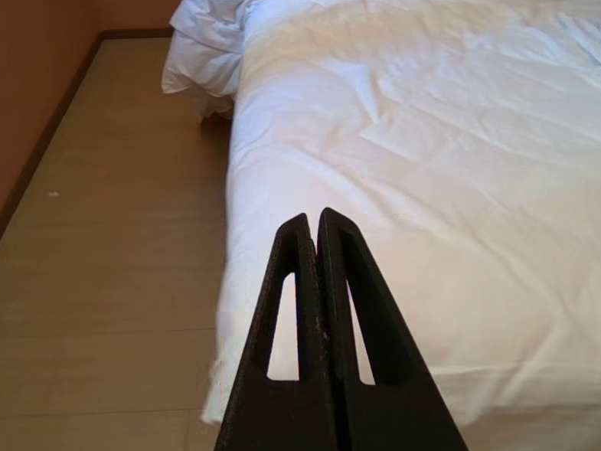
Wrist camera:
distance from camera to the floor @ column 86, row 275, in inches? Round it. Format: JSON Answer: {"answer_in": 49}
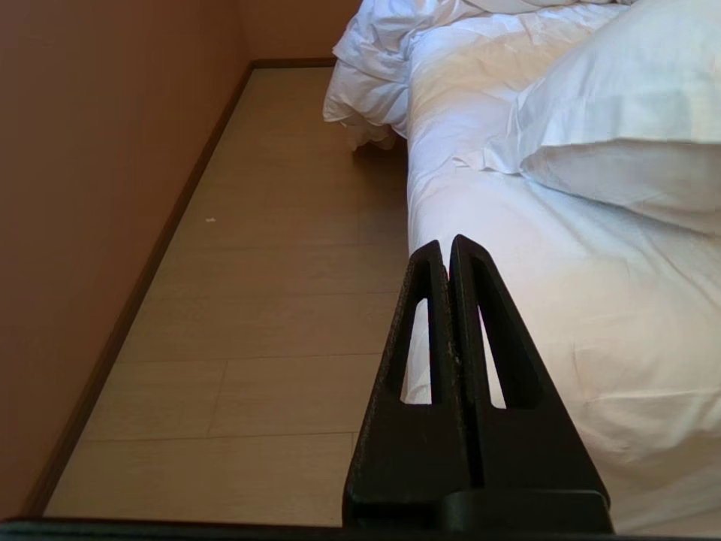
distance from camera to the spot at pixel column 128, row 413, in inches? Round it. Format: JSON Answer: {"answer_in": 44}
